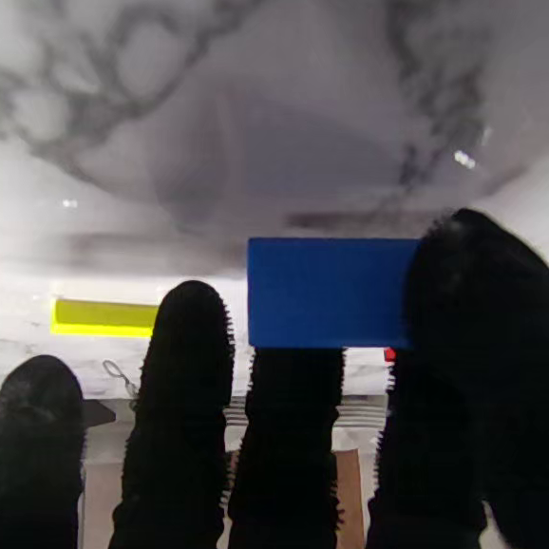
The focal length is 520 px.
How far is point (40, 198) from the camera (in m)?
0.090
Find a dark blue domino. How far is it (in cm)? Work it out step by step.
Pixel: (325, 293)
Endpoints: (332, 238), (332, 349)
Span in the image = 349 − 238 = 111 px
True span ≈ 2.3 cm
Depth = focal length × true span ÷ span in the image = 520 × 2.3 ÷ 111 = 10.8 cm
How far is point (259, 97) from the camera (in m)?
0.065
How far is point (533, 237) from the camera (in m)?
0.123
